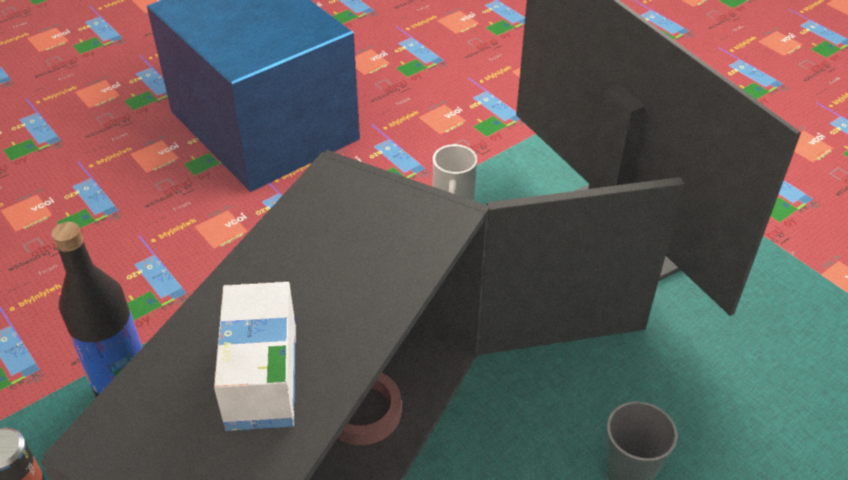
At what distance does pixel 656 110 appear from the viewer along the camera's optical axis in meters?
1.237

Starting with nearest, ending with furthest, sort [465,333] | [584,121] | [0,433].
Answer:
[0,433] < [465,333] < [584,121]

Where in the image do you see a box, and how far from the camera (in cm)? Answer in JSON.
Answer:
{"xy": [256, 357], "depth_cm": 86.5}

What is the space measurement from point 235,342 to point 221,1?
1.889 m

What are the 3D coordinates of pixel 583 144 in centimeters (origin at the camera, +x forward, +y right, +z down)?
(141.9, 24.1, -14.4)

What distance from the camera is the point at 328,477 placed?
1.160 m

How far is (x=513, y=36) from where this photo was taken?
311.5cm

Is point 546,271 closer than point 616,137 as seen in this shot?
Yes

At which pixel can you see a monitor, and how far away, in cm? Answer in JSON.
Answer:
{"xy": [656, 129], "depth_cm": 125.2}

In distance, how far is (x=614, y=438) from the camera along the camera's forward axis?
116.4 cm

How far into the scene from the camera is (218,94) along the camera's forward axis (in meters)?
2.420

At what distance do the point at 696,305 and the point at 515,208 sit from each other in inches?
16.20

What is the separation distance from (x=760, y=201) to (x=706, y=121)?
11.9 cm

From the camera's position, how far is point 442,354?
1.295 m

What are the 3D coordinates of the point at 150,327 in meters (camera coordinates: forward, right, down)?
(2.239, -0.651, 0.208)

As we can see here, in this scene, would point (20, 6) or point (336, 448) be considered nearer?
point (336, 448)

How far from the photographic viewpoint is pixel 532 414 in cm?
124.0

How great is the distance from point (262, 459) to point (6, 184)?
2023 mm

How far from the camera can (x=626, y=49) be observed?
4.087 feet
